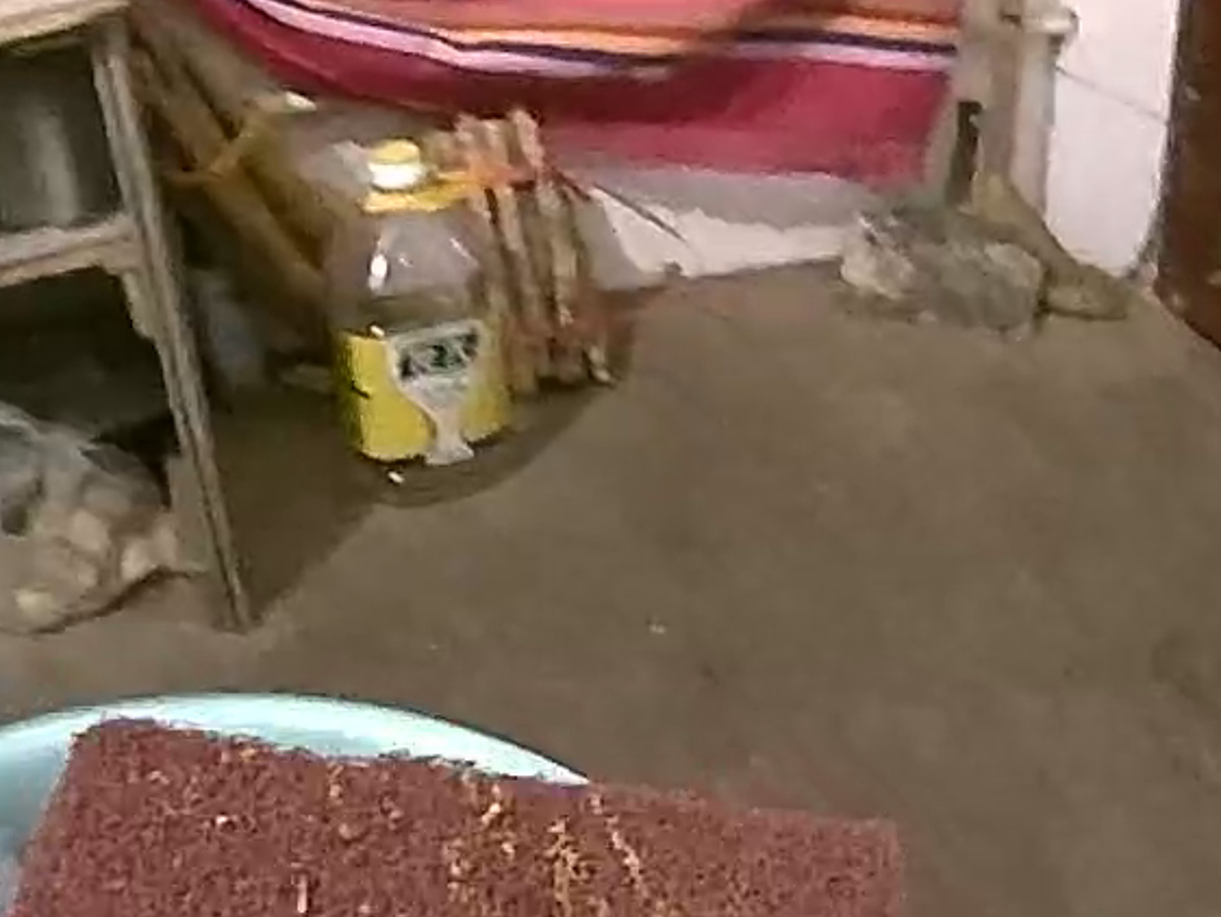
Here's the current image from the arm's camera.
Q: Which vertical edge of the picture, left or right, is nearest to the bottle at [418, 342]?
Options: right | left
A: left
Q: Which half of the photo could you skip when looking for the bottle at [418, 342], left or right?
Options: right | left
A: right
